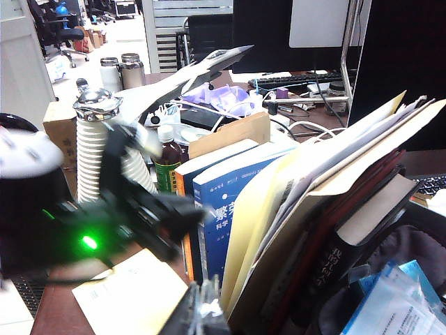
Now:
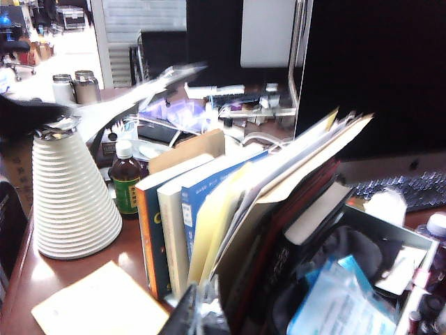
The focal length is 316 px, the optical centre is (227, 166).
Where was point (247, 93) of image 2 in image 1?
[294, 77]
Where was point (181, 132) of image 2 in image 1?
[224, 116]
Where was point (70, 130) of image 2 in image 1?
[113, 111]
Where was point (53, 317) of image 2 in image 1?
[92, 297]
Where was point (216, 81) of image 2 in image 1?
[261, 66]
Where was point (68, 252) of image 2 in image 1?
hidden
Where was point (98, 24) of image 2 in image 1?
[147, 10]
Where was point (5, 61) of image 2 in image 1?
[62, 48]
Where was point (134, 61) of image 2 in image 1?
[180, 46]
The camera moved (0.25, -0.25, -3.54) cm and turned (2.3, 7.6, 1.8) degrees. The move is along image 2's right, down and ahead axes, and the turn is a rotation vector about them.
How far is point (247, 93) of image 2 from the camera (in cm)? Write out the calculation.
In image 1: (294, 77)
Lens distortion: small
With the camera's turn undone = (294, 77) rotated by (-2.3, -7.6, -1.8) degrees = (248, 91)
Disparity in y = 91 - 93 = -2 px, too small to triangulate
Estimated depth ~ 136.0 cm
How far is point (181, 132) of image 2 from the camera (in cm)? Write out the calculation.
In image 1: (224, 116)
Lens distortion: small
With the camera's turn undone = (224, 116) rotated by (-2.3, -7.6, -1.8) degrees = (181, 129)
Disparity in y = 129 - 132 = -3 px, too small to triangulate
Estimated depth ~ 98.6 cm
